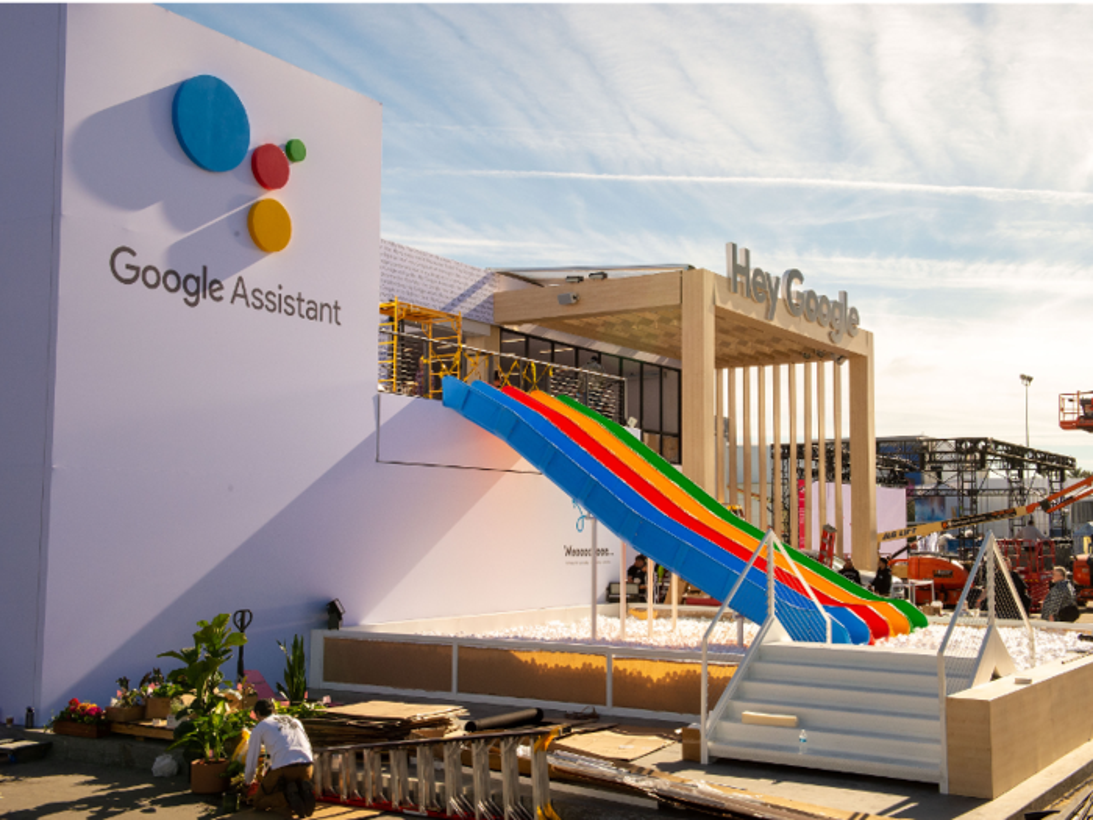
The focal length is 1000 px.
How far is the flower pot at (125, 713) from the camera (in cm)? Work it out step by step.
Edge pixels: (105, 713), (145, 713)
Real size: about 41.6 cm
Size in the image = 145 - 105 = 40 px
Depth = focal length * real size / size in the image = 1000 * 41.6 / 40 = 1040.0 cm
